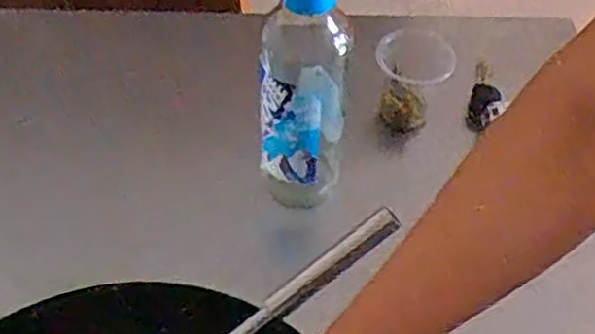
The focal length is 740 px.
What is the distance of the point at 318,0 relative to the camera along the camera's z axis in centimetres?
47.5

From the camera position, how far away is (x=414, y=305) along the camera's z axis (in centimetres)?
37.5

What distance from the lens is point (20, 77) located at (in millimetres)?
777

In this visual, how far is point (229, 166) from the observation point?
0.88m

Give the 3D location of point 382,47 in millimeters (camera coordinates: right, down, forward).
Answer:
(74, -104, 649)

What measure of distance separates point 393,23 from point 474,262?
43.0cm

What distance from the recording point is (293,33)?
51.5 centimetres

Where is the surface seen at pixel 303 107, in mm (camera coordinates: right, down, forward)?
(5, -42, 531)

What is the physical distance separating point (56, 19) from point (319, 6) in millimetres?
376

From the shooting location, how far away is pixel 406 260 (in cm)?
37.9

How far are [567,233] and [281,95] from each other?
0.23 m

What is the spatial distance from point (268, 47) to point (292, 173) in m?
0.12

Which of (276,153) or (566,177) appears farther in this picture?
(276,153)

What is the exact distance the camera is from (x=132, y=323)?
52.6 cm

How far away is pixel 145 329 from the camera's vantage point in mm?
529

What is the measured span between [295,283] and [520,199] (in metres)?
0.19

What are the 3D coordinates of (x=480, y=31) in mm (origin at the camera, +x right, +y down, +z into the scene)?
(186, -137, 753)

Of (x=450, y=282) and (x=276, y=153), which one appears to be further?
(x=276, y=153)

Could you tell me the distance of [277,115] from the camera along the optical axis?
1.785 ft

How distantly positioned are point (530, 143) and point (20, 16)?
1.862 feet
